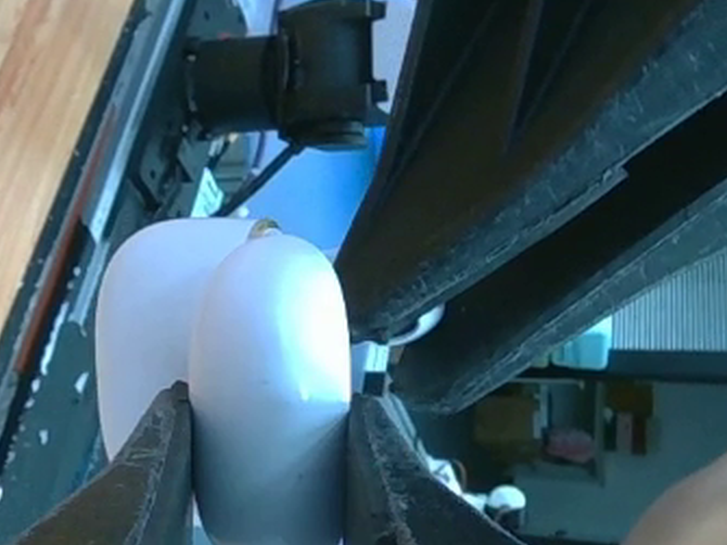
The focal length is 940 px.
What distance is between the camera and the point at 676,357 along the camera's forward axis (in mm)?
4458

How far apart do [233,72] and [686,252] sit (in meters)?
0.49

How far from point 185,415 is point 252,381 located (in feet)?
0.04

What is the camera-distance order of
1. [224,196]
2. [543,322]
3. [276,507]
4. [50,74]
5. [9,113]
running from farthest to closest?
1. [224,196]
2. [50,74]
3. [9,113]
4. [543,322]
5. [276,507]

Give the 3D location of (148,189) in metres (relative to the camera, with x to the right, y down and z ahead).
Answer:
(-0.134, -0.051, 0.574)

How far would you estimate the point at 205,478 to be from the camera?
0.432 ft

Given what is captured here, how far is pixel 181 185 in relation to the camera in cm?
60.0

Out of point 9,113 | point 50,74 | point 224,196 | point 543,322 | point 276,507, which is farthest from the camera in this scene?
point 224,196

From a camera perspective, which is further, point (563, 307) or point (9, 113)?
point (9, 113)

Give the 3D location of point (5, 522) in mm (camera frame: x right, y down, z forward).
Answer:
(-177, 123, 446)

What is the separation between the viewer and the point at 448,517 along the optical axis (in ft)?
0.32

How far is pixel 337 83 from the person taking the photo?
0.57 m

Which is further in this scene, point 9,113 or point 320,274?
point 9,113

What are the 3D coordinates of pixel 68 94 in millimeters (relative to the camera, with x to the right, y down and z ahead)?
(-162, -97, 504)

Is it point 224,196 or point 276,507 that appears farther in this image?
point 224,196

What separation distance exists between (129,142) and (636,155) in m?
0.46

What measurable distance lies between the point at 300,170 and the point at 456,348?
698 mm

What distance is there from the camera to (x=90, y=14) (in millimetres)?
524

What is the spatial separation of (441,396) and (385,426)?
0.03 m

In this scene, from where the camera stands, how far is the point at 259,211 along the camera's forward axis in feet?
2.47

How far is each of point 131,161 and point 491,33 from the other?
0.43m

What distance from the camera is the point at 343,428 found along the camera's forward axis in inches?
5.22

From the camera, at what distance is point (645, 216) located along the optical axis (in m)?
0.14
